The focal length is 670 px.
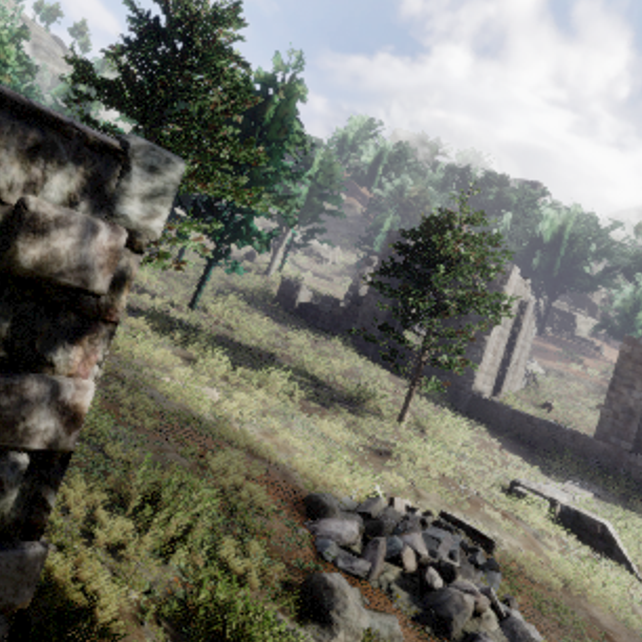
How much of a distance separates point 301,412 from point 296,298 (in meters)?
16.6

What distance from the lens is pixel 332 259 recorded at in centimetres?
7206

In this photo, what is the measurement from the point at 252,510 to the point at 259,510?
0.17m

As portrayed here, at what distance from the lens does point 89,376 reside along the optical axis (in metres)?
3.61

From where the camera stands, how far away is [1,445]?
10.6 feet

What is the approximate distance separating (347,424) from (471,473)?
3.62 m

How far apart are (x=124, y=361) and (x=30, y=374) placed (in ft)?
45.7

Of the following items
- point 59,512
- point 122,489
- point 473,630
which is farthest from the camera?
point 473,630

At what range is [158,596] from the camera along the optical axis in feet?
27.5

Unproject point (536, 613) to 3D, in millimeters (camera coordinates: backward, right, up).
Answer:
(-14286, 3793, -5254)

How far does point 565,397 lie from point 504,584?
101 feet

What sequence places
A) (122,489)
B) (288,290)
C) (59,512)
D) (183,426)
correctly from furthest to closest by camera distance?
1. (288,290)
2. (183,426)
3. (122,489)
4. (59,512)

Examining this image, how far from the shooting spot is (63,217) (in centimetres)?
310

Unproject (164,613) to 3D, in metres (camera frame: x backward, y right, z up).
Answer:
(-8.04, -1.84, -3.27)

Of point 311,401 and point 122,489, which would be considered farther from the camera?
point 311,401

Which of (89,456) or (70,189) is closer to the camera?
(70,189)

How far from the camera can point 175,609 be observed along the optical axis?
8123 mm

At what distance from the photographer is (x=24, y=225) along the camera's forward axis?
293 centimetres

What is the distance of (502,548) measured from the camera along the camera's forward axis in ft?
53.9

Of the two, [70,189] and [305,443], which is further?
[305,443]

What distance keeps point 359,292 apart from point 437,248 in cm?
2112

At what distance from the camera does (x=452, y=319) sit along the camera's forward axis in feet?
107

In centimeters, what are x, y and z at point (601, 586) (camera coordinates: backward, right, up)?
(-1608, 557, -529)
